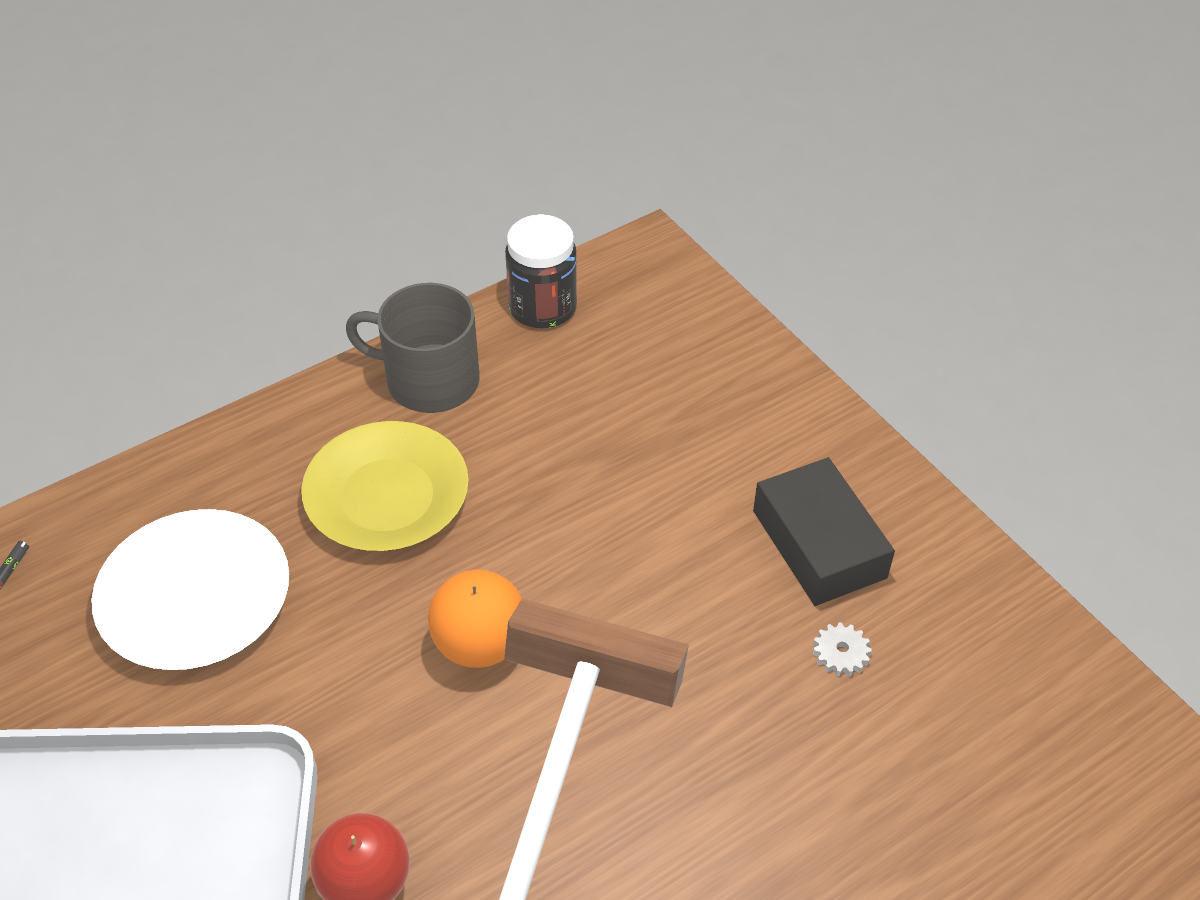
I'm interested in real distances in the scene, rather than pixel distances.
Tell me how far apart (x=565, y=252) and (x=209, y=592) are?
440 mm

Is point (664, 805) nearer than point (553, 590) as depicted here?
Yes

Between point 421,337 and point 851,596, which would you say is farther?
point 421,337

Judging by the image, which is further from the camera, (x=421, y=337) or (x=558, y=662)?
(x=421, y=337)

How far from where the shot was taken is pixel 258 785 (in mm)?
1093

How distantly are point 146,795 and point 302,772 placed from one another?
11.5 cm

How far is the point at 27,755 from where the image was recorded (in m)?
1.108

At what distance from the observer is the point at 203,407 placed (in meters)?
2.591

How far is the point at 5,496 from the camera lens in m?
2.460

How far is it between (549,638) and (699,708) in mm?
434

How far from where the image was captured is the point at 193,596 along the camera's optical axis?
47.26 inches

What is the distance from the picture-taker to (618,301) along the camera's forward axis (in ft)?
4.697

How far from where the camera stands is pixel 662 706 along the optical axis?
1141 millimetres

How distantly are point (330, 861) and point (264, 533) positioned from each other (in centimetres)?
32.7

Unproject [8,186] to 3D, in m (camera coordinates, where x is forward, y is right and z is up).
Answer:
(2.974, -1.208, 0.538)

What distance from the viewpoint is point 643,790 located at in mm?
1095

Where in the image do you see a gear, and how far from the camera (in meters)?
(838, 658), 1.162 meters

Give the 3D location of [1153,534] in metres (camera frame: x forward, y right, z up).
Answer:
(2.423, 0.921, -0.141)

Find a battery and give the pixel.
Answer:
(12, 561)
